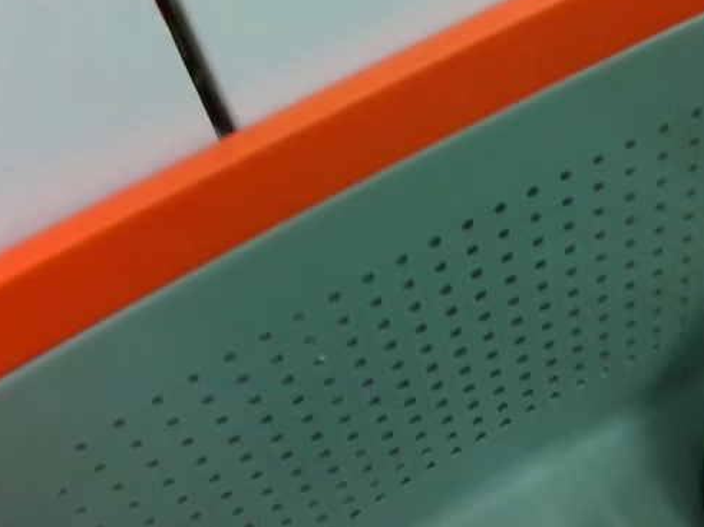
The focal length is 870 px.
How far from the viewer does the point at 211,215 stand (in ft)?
0.62

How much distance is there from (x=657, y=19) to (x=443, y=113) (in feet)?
0.19

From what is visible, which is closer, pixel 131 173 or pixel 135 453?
pixel 131 173

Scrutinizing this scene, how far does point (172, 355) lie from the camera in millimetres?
208

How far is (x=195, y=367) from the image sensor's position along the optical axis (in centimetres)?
21.4

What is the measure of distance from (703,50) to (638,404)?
0.15 metres

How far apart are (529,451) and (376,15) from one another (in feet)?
0.60

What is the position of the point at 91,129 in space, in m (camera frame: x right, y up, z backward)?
(-0.053, 0.027, -0.179)

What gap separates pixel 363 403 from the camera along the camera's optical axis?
0.25 metres

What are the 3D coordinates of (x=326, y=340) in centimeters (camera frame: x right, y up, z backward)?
(-0.7, -2.0, -22.9)

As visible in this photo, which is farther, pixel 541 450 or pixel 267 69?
pixel 541 450

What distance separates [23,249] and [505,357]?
149 mm

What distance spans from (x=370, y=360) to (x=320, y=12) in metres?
0.10

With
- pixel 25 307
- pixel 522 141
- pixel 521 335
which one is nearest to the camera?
pixel 25 307

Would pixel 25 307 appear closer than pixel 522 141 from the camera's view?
Yes

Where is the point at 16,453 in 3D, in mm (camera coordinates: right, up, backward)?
(-77, -44, -205)

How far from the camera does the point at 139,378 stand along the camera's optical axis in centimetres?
20.8

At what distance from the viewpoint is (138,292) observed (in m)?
0.19

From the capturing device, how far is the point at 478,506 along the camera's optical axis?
0.32 metres

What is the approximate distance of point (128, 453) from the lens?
8.71 inches

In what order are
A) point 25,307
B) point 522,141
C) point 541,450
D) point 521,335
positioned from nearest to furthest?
point 25,307
point 522,141
point 521,335
point 541,450

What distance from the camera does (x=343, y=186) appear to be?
0.20 meters

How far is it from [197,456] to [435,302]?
0.249ft
